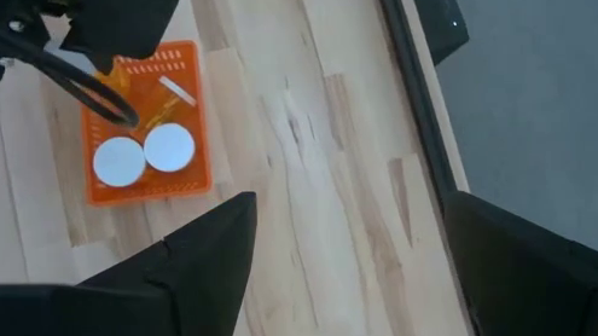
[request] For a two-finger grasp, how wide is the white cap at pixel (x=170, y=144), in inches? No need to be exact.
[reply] 2 inches.
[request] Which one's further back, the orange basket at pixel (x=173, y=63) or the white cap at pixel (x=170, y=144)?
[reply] The orange basket.
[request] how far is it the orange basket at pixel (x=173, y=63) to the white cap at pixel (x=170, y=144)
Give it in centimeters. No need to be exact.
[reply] 11 centimeters.
